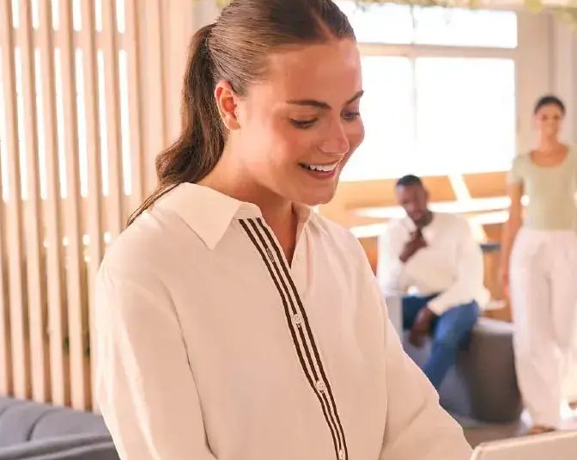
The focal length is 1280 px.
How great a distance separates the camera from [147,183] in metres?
4.15

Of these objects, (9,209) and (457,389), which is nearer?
(9,209)

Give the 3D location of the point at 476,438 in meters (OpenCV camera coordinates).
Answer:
(0.94, 1.03, 6.32)

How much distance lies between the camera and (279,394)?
1.67m

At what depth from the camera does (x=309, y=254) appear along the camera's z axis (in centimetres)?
184

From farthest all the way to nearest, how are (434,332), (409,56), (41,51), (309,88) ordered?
(409,56), (434,332), (41,51), (309,88)

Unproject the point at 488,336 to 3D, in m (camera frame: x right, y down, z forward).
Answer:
(1.03, 0.55, 6.55)

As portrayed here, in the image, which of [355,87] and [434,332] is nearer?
[355,87]

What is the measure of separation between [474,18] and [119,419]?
11694 millimetres

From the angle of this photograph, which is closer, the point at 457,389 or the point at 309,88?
the point at 309,88

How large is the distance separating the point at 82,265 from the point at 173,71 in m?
0.74

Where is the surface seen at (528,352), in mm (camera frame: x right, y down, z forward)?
(1207, 614, 6390)

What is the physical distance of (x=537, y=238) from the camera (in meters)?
6.60

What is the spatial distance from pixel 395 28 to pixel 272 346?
10.5m

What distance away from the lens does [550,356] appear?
637cm

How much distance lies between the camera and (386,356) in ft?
6.18

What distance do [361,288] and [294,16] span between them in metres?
0.43

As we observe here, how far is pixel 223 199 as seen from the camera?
173 cm

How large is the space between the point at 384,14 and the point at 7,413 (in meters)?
6.15

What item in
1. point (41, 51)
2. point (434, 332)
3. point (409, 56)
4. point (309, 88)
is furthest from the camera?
point (409, 56)

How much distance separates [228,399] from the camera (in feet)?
5.37

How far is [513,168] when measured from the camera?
685 cm

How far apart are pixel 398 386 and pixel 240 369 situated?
33 centimetres
